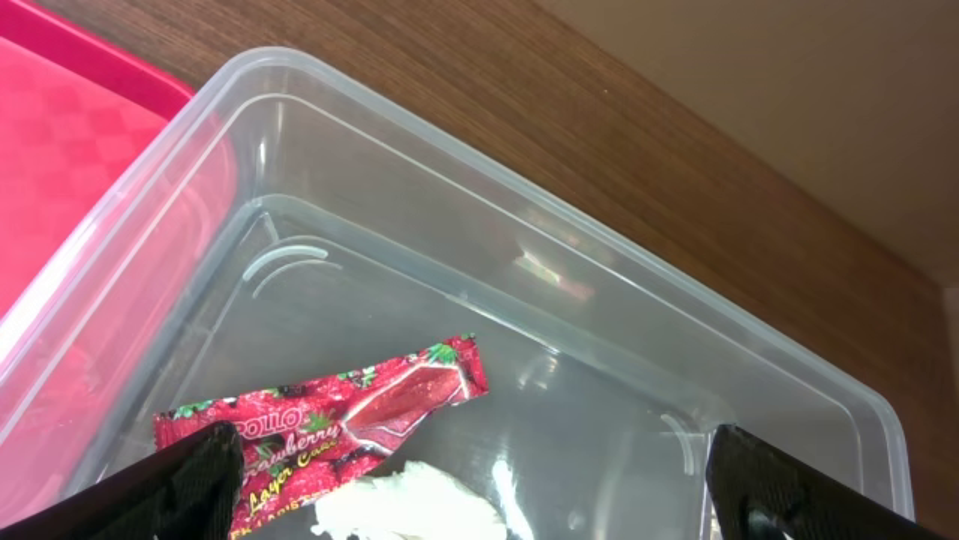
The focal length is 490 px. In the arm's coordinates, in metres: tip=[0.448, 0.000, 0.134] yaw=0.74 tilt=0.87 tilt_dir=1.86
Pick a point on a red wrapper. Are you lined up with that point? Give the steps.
Red wrapper: at (331, 413)
Spot straight below the gripper: (345, 438)
Gap right in the image ≈ -0.005 m
Gap up in the image ≈ 0.009 m
Image right, in the arm's axes = (cos(yaw), sin(yaw)) = (cos(0.74), sin(0.74)) = (0.738, 0.674)
Image up, in the arm's axes = (-sin(yaw), cos(yaw)) = (-0.674, 0.738)
Move = gap right × image right + gap up × image up = -0.005 × (0.738, 0.674) + 0.009 × (-0.674, 0.738) = (-0.010, 0.003) m
Goal = tip + move = (0.448, 0.000) + (-0.010, 0.003) = (0.438, 0.003) m
Length of the move = √((-0.010)² + 0.003²) = 0.010 m
Lined up (within 0.02 m)? 0.010 < 0.02, so yes
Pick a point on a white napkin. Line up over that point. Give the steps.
White napkin: at (405, 503)
Spot straight below the gripper: (345, 438)
Gap right in the image ≈ 0.027 m
Gap up in the image ≈ -0.024 m
Image right, in the arm's axes = (cos(yaw), sin(yaw)) = (cos(0.74), sin(0.74)) = (0.738, 0.674)
Image up, in the arm's axes = (-sin(yaw), cos(yaw)) = (-0.674, 0.738)
Move = gap right × image right + gap up × image up = 0.027 × (0.738, 0.674) + (-0.024) × (-0.674, 0.738) = (0.036, 0.000) m
Goal = tip + move = (0.448, 0.000) + (0.036, 0.000) = (0.484, 0.000) m
Length of the move = √(0.036² + 0.000²) = 0.036 m
Lined up to begin with (within 0.02 m)? 0.036 ≥ 0.02, so no
